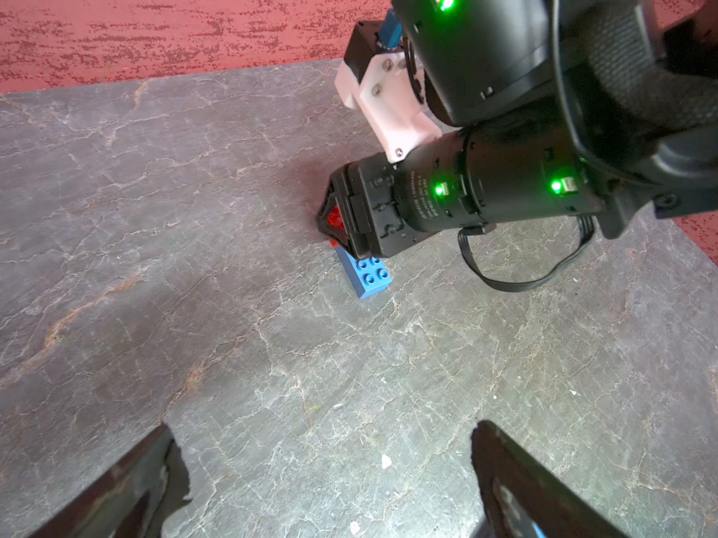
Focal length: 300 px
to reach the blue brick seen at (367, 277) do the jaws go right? Yes.
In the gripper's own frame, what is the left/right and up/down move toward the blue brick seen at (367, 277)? Right: 42 mm; down: 53 mm.
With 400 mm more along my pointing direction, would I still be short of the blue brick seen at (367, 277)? No.
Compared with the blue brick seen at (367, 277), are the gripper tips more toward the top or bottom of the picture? Bottom.
